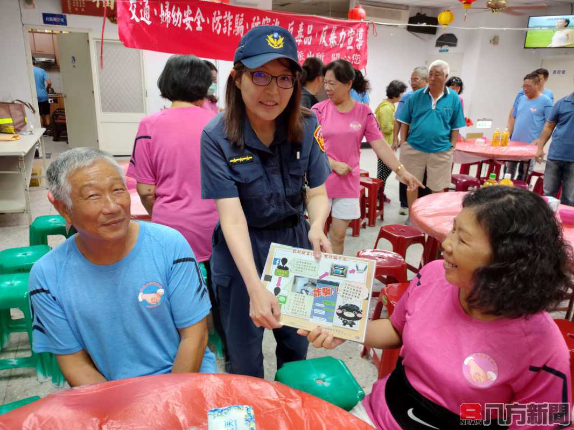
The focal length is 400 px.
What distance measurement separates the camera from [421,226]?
7.67ft

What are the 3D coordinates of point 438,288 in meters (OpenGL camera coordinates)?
(0.46, -0.22, -1.21)

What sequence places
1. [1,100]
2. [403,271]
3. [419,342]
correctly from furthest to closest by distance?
[1,100] > [403,271] > [419,342]

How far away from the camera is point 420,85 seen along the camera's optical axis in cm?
515

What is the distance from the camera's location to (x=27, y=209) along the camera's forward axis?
4.28 meters

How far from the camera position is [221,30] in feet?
14.0

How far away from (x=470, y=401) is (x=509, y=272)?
376mm

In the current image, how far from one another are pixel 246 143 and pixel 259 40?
1.15 feet

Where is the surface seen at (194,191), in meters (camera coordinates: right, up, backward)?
(-0.48, 0.12, -2.04)

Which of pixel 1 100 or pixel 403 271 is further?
pixel 1 100

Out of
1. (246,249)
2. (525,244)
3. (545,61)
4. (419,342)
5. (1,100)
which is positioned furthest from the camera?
(545,61)

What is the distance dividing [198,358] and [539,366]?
3.29 feet

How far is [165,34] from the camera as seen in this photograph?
3.98m

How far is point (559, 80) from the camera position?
948cm

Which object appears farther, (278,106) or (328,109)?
(328,109)

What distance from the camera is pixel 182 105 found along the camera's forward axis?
2.09m

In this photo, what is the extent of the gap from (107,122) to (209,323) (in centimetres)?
673

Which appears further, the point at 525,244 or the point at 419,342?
the point at 419,342

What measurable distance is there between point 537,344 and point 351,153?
2.25 m

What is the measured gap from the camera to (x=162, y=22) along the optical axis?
154 inches

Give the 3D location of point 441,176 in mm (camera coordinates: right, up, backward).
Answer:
(1648, 410, -4211)

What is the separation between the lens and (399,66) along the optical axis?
35.3 feet

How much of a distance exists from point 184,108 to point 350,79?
1377 millimetres
